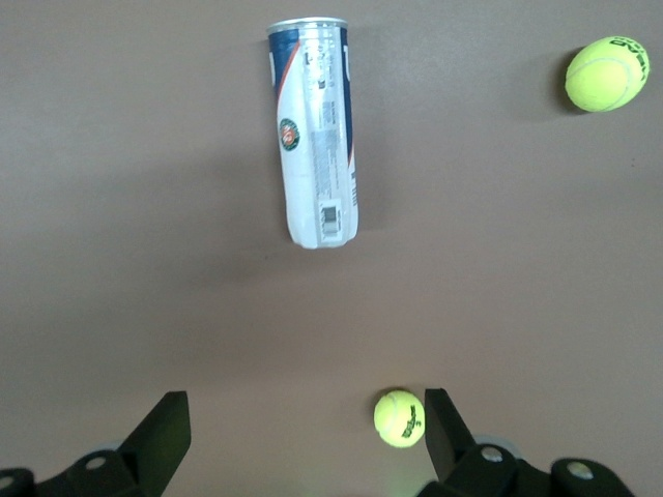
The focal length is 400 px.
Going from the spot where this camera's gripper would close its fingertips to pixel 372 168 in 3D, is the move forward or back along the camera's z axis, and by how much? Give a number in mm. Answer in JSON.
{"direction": "forward", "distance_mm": 282}

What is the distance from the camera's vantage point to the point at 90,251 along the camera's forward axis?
0.48 m

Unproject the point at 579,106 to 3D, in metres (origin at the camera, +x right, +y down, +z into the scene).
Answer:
(0.245, -0.144, 0.397)

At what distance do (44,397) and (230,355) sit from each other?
27.7 centimetres

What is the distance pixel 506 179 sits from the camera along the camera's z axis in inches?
17.67

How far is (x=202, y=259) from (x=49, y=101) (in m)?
0.23

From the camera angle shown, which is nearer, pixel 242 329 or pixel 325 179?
pixel 325 179

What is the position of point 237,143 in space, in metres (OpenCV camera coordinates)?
(-0.105, -0.117, 0.438)

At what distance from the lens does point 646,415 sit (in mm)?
558

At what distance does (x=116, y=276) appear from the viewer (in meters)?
0.49

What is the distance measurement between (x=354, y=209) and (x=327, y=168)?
55 millimetres

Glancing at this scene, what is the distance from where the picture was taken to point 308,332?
51.8 cm

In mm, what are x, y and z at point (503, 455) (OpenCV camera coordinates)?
(44, 53, 103)

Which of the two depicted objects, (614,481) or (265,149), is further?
(265,149)

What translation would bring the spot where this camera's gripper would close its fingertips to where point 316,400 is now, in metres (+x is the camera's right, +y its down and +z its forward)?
(-0.013, 0.148, 0.391)

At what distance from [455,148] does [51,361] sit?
0.58 meters

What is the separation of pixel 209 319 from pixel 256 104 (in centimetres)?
27.0

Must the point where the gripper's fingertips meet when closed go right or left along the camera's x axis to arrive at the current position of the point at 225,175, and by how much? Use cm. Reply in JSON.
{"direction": "left", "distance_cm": 11.1}

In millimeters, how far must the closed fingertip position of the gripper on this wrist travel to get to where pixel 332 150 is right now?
262

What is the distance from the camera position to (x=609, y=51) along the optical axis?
36.0 cm

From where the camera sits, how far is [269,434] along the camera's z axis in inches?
22.64

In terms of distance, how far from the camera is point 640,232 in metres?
0.47

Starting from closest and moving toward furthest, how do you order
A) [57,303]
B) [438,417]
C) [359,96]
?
[438,417] < [359,96] < [57,303]

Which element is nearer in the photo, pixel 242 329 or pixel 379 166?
pixel 379 166

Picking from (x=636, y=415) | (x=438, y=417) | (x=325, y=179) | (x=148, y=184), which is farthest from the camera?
(x=636, y=415)

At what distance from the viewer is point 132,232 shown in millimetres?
472

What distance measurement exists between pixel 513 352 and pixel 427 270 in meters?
0.17
